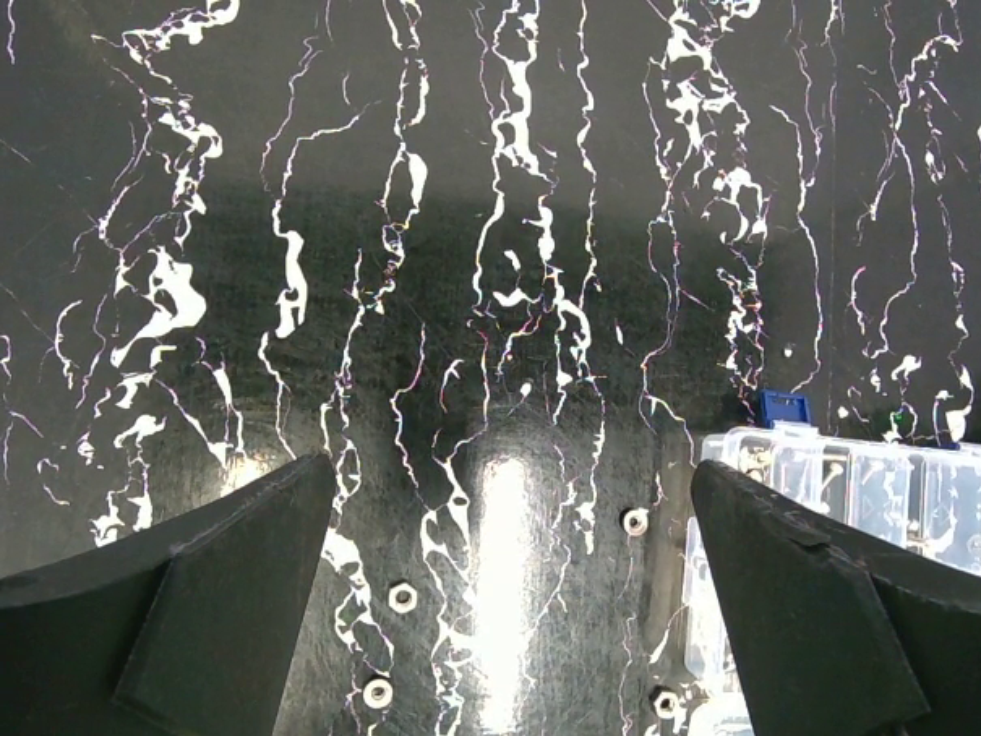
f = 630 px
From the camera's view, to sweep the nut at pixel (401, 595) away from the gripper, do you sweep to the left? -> yes
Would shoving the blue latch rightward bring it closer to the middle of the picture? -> no
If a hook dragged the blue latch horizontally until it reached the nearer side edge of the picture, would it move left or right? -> right
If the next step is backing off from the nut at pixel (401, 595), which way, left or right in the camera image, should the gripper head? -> right
